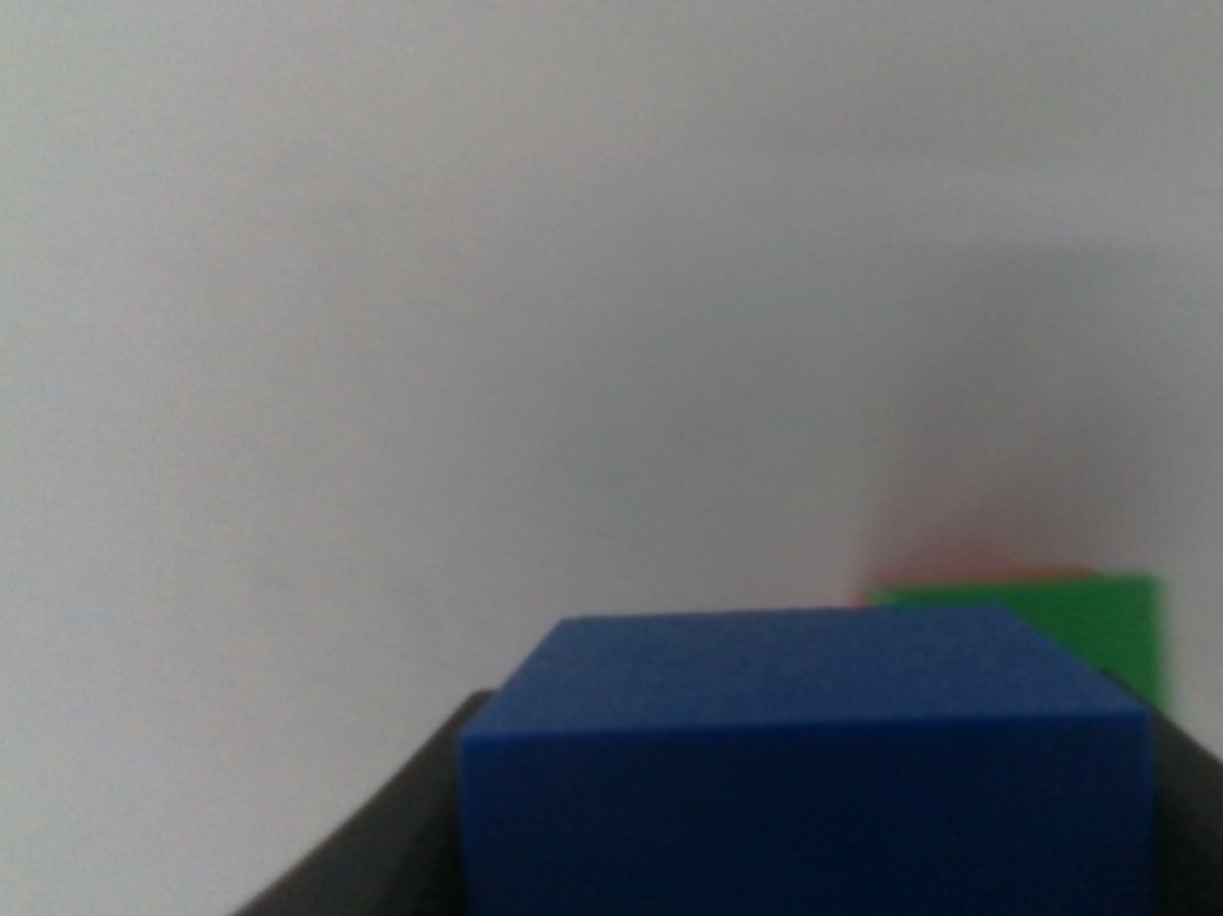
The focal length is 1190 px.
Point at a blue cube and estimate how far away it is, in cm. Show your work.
Position in the image: (786, 775)
Edge pixels: (460, 780), (1147, 773)
Span in the image = sqrt((1147 - 460)**2 + (780 - 773)**2) = 687 px
True span ~ 5.6 cm
Distance from the camera = focal length * true span / span in the image = 1190 * 5.6 / 687 = 9.7 cm
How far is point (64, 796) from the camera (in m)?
0.31
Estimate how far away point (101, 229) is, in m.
0.33
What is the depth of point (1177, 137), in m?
0.33
